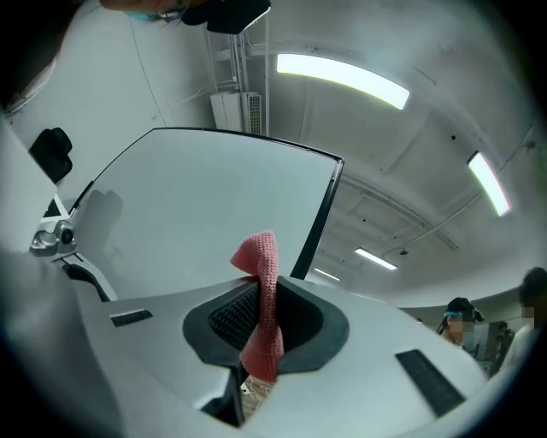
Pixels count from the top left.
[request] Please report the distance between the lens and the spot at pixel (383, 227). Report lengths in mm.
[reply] 2584 mm
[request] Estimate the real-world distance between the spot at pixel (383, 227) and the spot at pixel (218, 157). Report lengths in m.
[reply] 3.688 m
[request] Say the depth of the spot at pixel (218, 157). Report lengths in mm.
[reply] 339 mm
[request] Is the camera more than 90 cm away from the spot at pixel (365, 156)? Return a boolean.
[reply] true
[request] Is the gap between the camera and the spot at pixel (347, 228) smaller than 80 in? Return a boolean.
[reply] false
